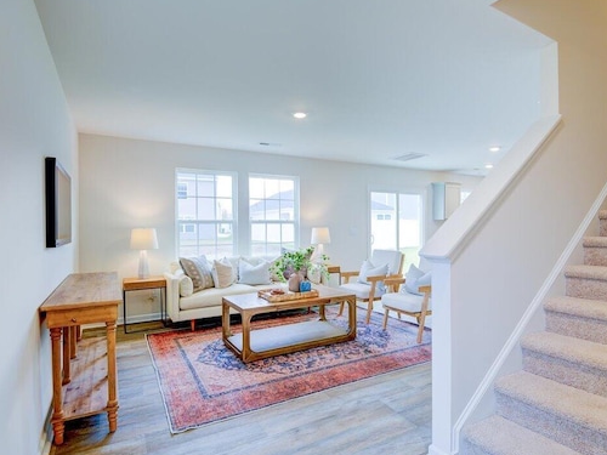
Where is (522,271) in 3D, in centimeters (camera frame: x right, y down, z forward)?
(126, 25, 205)

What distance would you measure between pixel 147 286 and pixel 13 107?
125 inches

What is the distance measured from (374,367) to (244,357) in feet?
3.75

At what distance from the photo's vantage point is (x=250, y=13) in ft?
6.83

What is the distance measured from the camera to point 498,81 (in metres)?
2.98

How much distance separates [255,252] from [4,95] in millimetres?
4442

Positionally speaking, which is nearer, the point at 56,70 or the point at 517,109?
the point at 56,70

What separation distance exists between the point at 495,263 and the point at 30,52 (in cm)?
266

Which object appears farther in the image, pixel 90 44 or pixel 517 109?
pixel 517 109

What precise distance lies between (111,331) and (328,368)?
1696 mm

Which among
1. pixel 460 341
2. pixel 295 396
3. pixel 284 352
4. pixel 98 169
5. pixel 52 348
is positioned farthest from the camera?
pixel 98 169

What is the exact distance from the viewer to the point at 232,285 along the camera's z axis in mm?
4939

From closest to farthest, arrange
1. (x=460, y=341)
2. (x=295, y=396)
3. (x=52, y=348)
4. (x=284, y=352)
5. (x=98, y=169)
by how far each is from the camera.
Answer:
1. (x=460, y=341)
2. (x=52, y=348)
3. (x=295, y=396)
4. (x=284, y=352)
5. (x=98, y=169)

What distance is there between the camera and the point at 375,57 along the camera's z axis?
258cm

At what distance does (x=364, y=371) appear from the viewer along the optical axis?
3067mm

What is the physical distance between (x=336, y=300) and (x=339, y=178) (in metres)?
3.15

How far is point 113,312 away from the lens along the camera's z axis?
2.33 meters

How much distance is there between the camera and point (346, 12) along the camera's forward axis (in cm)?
205

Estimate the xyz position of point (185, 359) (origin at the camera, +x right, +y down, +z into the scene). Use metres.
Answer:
(-1.07, 1.21, 3.49)

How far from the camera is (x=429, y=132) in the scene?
15.0 feet

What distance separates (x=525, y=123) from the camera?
161 inches

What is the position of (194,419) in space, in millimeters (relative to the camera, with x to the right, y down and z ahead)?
(-685, 1224, 2429)
